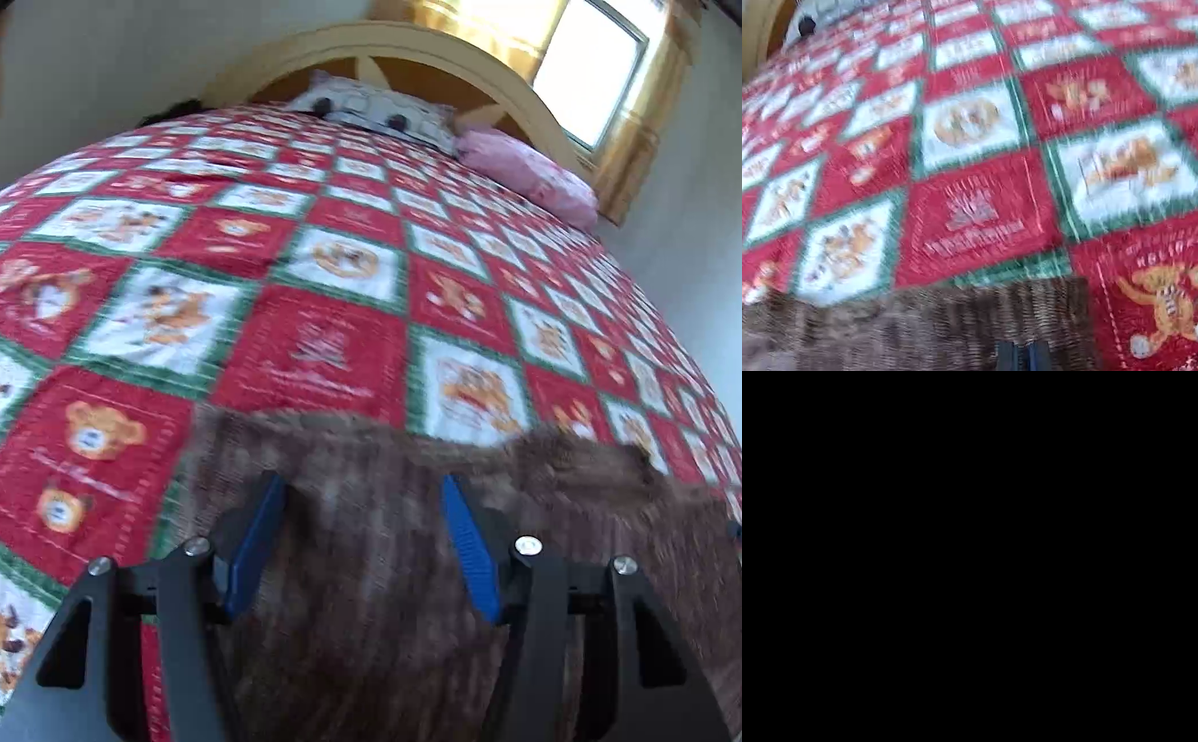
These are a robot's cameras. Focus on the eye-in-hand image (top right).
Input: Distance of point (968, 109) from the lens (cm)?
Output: Somewhere near 30.6cm.
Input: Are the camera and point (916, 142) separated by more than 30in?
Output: nope
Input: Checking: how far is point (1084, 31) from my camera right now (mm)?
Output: Roughly 381mm from the viewpoint.
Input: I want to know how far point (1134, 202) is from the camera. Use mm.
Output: Looks like 182mm.
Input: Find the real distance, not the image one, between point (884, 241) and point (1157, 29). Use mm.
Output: Looks like 354mm.
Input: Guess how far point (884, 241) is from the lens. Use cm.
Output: Looks like 22.9cm.
